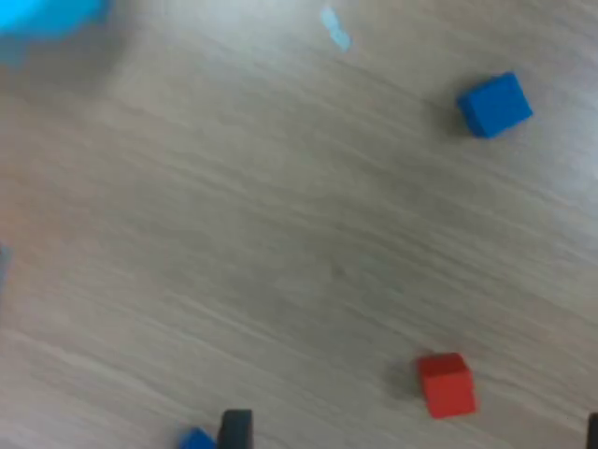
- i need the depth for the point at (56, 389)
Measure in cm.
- It's roughly 35.2 cm from the lens.
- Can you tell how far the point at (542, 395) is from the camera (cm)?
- Approximately 34.1 cm.
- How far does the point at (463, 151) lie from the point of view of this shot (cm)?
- The point at (463, 151) sits about 31.9 cm away.
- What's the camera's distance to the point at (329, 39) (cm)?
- Roughly 31.2 cm.
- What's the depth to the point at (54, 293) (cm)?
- Close to 34.2 cm.
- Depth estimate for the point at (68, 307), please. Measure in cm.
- Roughly 34.3 cm from the viewpoint.
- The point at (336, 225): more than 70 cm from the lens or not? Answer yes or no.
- No
